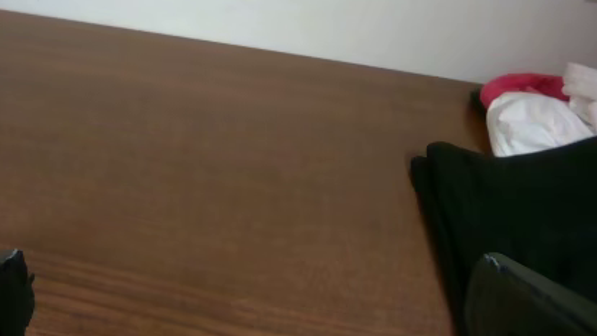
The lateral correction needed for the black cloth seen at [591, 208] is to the right.
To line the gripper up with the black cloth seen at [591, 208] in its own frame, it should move 10.6 inches to the right and 6.2 inches down.
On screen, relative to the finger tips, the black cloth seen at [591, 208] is higher.
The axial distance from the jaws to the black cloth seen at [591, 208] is 9.0 inches.
